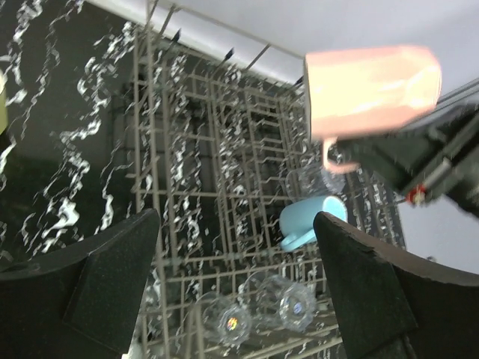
**Question:** Looking at the image, is the blue cup situated on the gripper's left or right?
**Answer:** right

**Question:** what depth is the blue cup at
(Unit: centimetres) Leave out the unit.
**Answer:** 53.5

